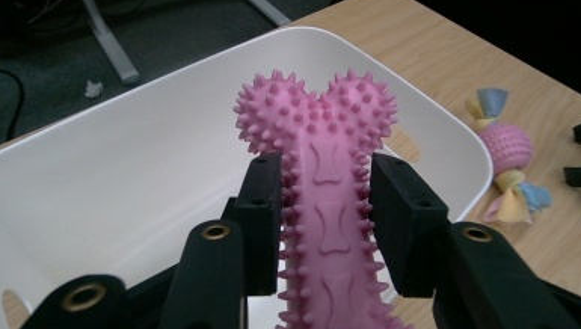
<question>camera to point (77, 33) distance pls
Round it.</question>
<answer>154 cm</answer>
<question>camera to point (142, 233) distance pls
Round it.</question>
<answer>29 cm</answer>
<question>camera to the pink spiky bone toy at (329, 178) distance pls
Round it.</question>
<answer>10 cm</answer>
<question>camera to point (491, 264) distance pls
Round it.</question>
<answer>6 cm</answer>
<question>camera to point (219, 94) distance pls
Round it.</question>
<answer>25 cm</answer>
